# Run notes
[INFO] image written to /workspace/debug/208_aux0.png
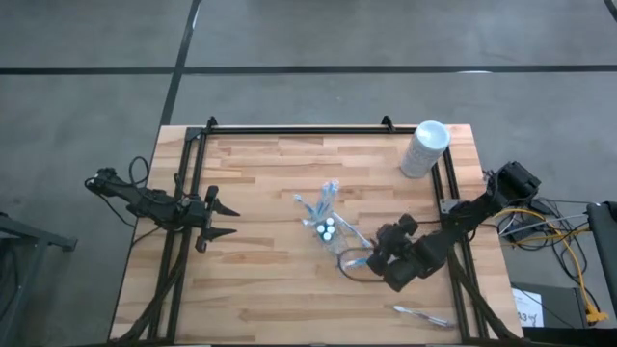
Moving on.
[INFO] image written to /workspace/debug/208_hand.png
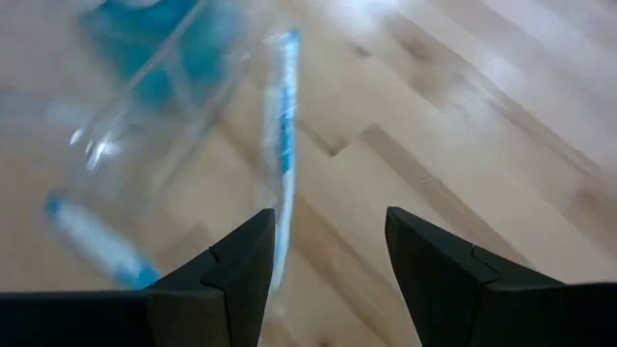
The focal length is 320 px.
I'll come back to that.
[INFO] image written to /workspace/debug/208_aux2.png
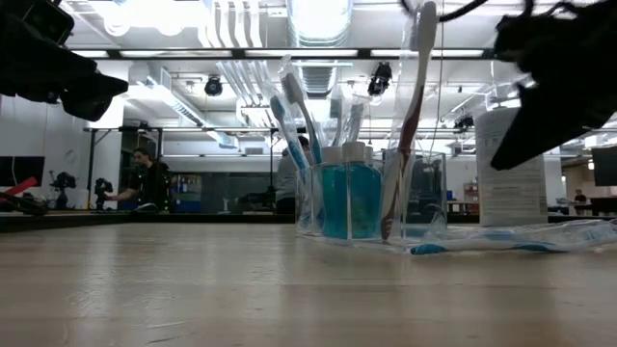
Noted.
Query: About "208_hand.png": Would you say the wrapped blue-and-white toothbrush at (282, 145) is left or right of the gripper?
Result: Left, judging by the image.
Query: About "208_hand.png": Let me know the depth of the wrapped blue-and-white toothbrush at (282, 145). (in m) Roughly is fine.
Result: The depth is 0.20 m.
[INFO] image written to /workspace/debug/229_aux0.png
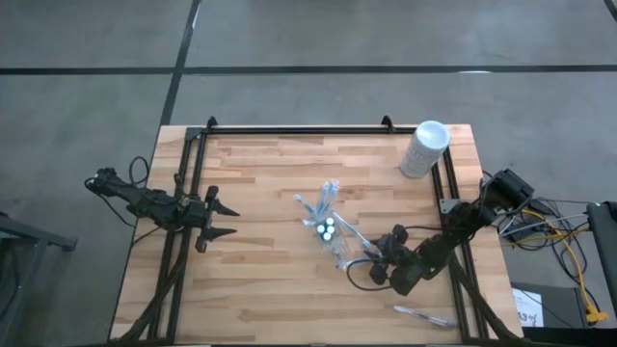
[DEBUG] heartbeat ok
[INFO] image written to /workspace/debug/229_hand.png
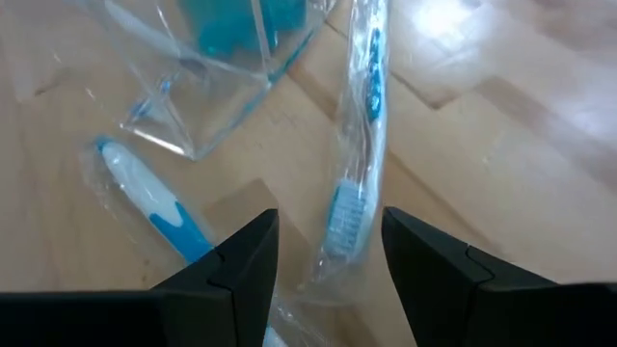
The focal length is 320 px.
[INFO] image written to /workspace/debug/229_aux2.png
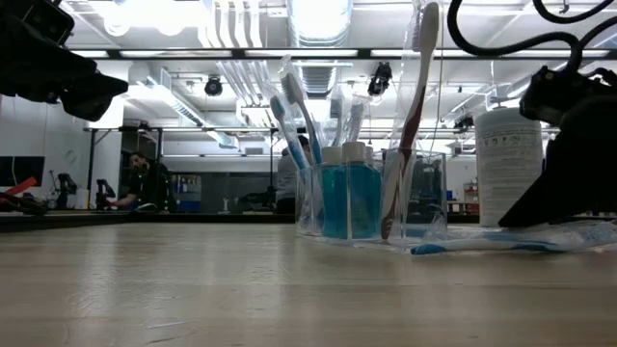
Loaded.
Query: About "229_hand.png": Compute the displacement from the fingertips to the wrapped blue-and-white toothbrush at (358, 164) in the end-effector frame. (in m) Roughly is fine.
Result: 0.01 m to the right, 0.01 m up and 0.04 m forward.
